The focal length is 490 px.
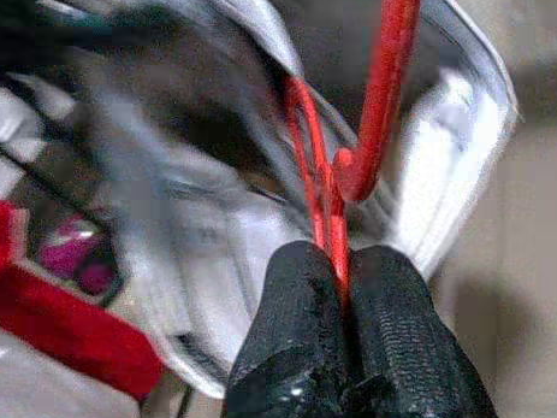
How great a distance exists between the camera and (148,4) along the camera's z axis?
21.6 centimetres

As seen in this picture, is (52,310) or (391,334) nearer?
(391,334)

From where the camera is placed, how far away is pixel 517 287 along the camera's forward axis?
87.4cm

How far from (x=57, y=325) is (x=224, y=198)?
2.546ft

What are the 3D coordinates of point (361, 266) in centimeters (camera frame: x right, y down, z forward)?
(1.5, 1.0, 8.3)

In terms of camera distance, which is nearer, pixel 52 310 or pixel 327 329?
pixel 327 329

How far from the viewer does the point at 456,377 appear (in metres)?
0.058

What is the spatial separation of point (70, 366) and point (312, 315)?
1032 millimetres

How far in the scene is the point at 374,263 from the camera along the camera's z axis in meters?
0.082

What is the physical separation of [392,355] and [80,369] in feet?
3.450

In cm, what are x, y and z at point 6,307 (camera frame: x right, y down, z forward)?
(-48.0, 17.6, 86.1)

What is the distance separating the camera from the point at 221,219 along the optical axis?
12.47 inches

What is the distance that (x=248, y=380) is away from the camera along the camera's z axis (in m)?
0.061

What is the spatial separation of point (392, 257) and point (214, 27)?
0.177 meters

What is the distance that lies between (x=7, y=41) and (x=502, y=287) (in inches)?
35.30

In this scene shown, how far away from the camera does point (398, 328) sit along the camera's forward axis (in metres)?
0.065

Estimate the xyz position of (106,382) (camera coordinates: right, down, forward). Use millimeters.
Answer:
(-372, 377, 1035)

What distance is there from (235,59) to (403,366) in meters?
0.203

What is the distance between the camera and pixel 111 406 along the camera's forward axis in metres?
1.033

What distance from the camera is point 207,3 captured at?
22.0 cm
